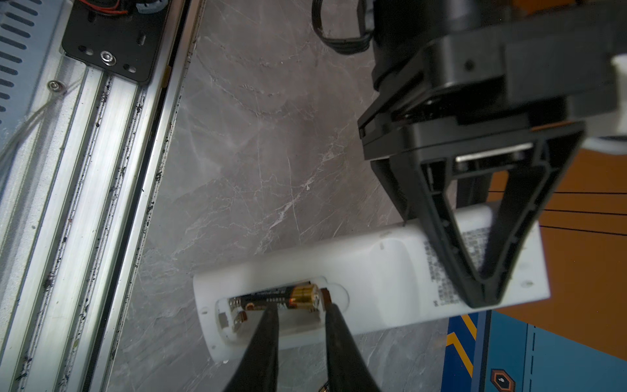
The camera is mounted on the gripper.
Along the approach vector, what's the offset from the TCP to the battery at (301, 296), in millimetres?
13 mm
